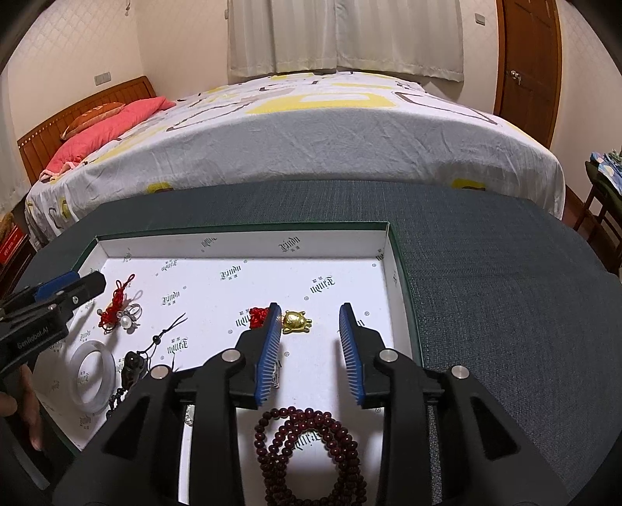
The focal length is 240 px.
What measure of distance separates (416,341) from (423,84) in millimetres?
1823

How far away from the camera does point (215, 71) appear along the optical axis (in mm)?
1358

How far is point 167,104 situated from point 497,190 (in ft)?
5.620

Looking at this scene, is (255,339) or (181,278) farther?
(181,278)

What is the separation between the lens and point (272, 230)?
183mm

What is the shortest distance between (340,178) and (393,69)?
144.6cm

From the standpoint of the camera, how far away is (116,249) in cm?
21.6

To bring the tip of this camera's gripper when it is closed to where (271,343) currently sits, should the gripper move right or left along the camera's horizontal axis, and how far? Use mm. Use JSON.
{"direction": "left", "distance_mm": 17}

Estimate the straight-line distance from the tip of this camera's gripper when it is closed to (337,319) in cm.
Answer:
3.3

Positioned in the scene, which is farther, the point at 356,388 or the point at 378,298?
the point at 378,298

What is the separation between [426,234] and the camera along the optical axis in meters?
0.227

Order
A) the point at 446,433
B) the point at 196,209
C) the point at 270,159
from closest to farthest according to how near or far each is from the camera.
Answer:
the point at 446,433 < the point at 196,209 < the point at 270,159

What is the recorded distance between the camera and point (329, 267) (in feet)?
0.618

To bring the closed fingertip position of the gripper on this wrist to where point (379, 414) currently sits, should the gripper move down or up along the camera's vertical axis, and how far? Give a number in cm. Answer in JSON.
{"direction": "down", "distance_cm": 5.5}

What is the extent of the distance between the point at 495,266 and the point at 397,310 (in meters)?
0.136

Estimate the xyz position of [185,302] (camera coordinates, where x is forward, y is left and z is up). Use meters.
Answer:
(0.175, 0.102, -0.042)

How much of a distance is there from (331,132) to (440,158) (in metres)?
0.171

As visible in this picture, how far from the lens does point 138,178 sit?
1.334 ft

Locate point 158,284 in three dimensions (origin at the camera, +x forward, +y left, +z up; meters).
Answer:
(0.190, 0.142, -0.031)

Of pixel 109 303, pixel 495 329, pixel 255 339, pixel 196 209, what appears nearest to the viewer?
pixel 255 339

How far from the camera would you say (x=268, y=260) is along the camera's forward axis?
0.653ft

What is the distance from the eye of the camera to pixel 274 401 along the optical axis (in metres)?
0.119

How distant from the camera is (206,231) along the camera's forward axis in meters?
0.189

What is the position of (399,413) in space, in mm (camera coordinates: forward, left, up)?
(52, -25, -45)

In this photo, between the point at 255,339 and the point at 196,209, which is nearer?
the point at 255,339

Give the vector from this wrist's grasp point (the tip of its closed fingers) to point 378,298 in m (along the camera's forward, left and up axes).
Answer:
(0.034, -0.047, 0.003)

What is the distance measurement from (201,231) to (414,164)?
1.000 feet
